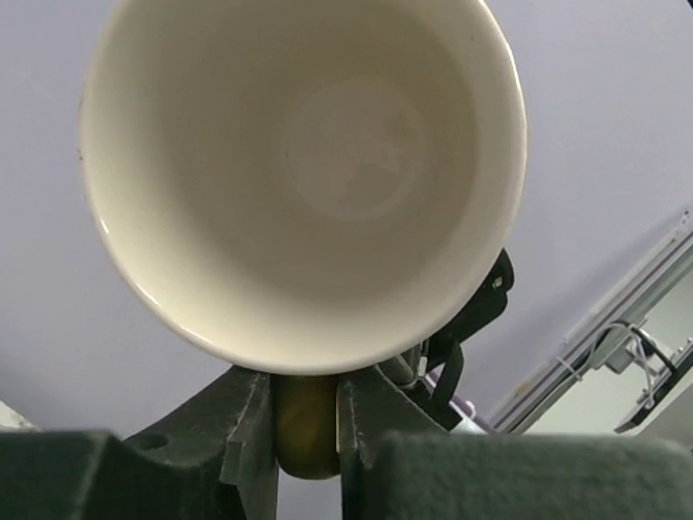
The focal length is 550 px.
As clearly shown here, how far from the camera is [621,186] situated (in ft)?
2.404

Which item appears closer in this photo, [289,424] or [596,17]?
[289,424]

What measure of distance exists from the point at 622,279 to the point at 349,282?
745 mm

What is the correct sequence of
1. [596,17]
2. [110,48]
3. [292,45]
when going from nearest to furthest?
[110,48] → [292,45] → [596,17]

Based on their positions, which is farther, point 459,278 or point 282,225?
point 282,225

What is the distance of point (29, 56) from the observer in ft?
1.985

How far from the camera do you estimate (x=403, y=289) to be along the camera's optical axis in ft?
0.379

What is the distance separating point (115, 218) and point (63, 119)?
0.612m

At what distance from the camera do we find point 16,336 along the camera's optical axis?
2.185ft

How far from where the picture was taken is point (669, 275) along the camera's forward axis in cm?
73.4

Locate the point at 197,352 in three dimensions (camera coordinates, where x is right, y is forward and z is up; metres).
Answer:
(-0.195, 0.708, -0.120)

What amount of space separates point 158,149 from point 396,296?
6.0 cm

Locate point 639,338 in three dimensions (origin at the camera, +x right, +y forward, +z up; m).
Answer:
(0.378, 0.706, -0.101)

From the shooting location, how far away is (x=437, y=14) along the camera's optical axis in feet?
0.342

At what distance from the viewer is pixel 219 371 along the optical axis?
0.718 metres

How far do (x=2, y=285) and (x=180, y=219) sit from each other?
2.148 ft

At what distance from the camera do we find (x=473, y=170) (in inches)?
4.39

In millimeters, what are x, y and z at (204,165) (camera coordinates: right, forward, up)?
(-34, 129, 22)

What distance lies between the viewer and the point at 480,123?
0.107m

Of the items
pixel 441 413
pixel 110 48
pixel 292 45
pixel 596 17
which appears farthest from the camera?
pixel 596 17

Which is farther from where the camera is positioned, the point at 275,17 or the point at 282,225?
the point at 282,225

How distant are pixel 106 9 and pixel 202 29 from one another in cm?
59.4

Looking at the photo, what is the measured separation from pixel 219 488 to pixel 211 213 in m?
0.081
